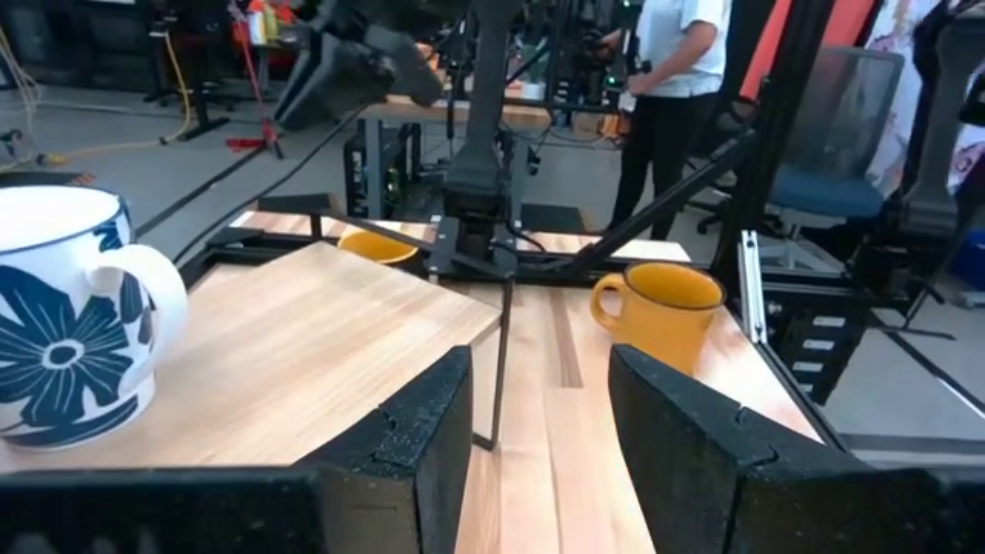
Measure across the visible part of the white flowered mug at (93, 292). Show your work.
Real size ≈ 12.4 cm
Endpoints: (93, 190), (93, 437)
Size in pixels = 437 − 190 = 247 px
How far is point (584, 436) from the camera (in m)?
0.481
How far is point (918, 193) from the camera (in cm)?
67.6
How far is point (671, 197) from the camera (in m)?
0.674
